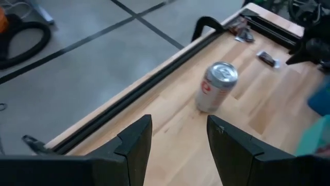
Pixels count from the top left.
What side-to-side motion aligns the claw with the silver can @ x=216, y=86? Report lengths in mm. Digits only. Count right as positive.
89
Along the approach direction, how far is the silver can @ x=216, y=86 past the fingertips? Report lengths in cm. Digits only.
21.8
